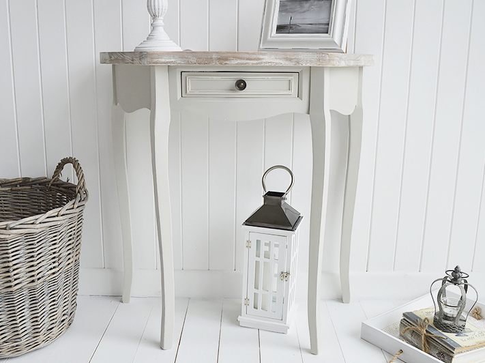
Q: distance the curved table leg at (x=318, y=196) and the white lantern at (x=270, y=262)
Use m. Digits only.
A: 0.28
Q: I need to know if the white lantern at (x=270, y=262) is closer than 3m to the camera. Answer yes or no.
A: Yes.
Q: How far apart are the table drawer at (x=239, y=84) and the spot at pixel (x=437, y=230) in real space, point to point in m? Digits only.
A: 0.85
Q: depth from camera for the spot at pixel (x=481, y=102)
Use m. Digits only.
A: 2.08
